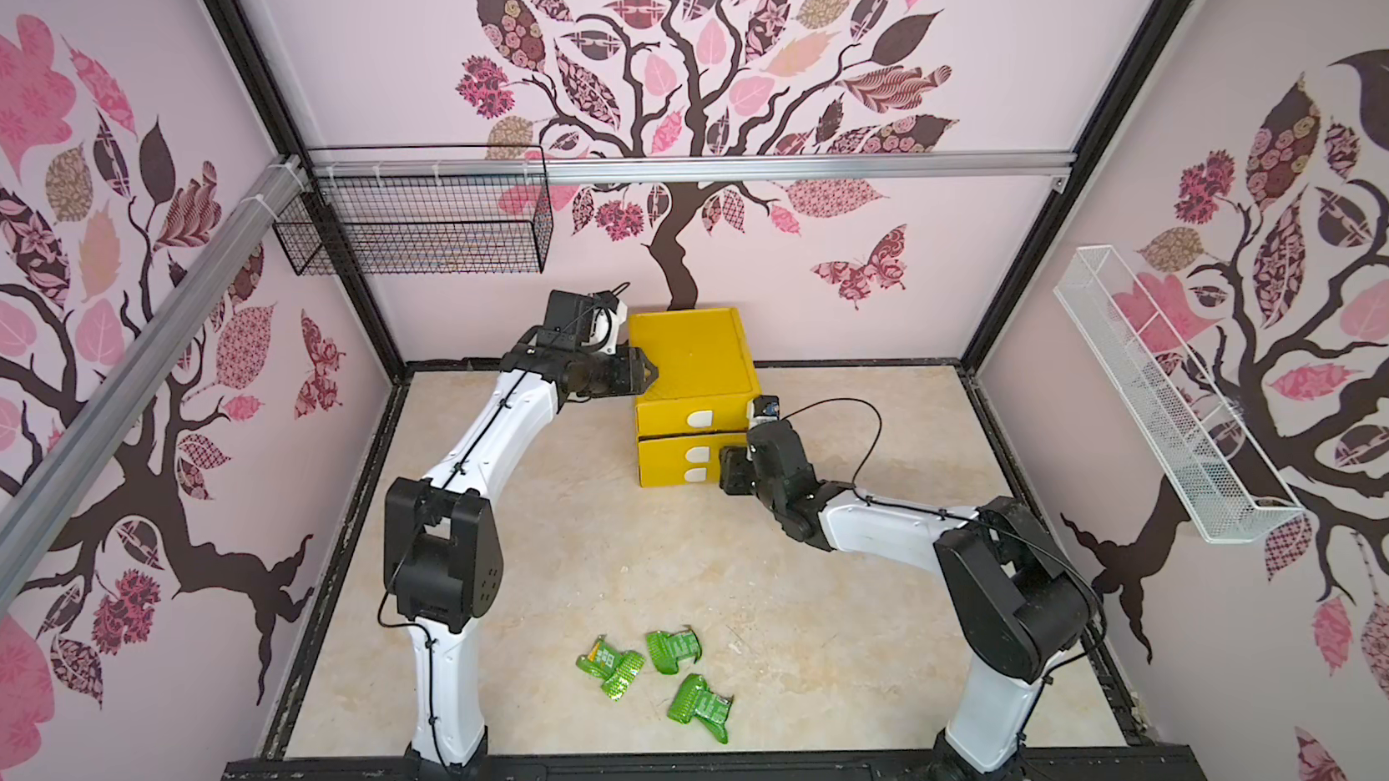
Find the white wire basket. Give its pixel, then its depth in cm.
(1229, 485), 66.4 cm
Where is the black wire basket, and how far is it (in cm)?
(357, 212), 106.7 cm
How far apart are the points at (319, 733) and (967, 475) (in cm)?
107.9
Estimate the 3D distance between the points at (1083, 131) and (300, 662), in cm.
142.9
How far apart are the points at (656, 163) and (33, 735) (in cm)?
98.2
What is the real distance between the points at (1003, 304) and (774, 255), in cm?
44.4
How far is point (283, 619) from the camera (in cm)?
90.7
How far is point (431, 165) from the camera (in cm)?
91.9
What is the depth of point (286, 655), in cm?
91.5
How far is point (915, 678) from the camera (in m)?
0.846
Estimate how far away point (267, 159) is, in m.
0.874
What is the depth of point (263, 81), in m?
0.819
